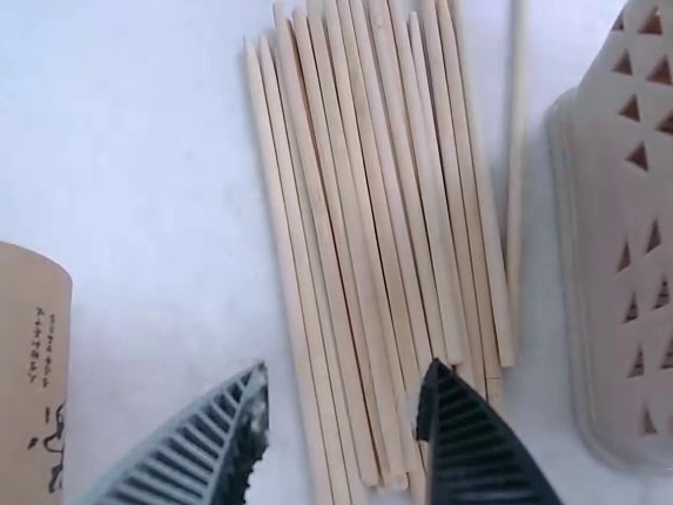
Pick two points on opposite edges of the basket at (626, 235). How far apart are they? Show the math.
True span ≈ 13.8 cm
Edge pixels: (609, 29), (609, 466)
Apparent span = 466 - 29 = 437 px
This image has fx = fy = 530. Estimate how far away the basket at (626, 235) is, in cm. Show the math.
Distance from the camera = focal length × true span / apparent span = 530 × 13.8 / 437 = 16.7 cm
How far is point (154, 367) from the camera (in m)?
0.187
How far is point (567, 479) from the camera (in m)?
0.168
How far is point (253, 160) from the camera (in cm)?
20.8
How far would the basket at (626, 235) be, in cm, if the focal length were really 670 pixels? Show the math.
Distance from the camera = focal length × true span / apparent span = 670 × 13.8 / 437 = 21.2 cm
